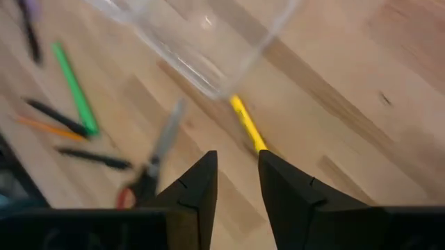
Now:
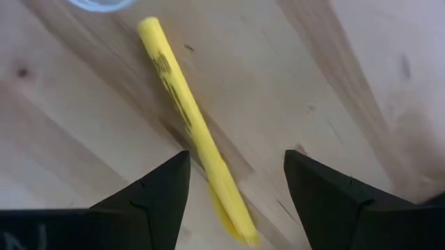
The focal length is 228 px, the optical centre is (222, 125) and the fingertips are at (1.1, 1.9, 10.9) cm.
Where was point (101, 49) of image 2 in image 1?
[219, 113]
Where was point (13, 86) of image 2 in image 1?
[186, 131]
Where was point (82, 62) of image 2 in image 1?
[211, 119]
